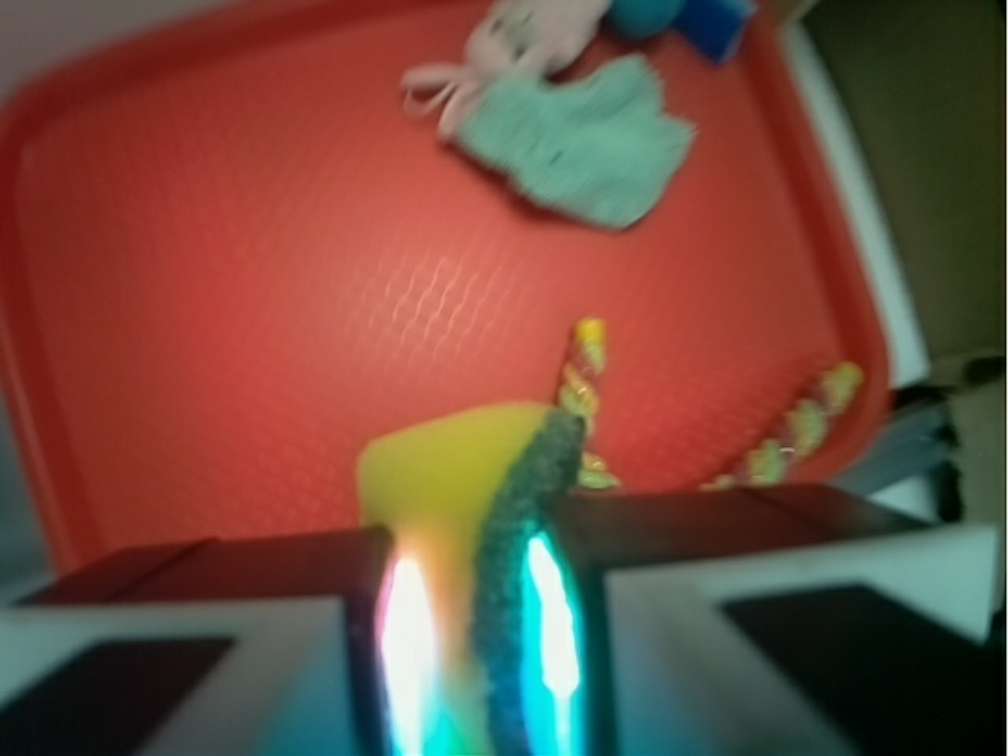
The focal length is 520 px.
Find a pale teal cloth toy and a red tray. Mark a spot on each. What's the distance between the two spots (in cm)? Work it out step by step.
Pale teal cloth toy: pixel (589, 148), depth ≈ 22.5 cm
Red tray: pixel (257, 279), depth ≈ 23.8 cm
Offset across the image ≈ 16.1 cm
Depth offset = 23.8 - 22.5 = 1.3 cm
Distance = √(offset across the image² + depth offset²) = √(16.1² + 1.3²) = 16.2 cm
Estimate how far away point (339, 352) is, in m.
0.24
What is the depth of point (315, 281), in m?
0.24
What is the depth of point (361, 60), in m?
0.25
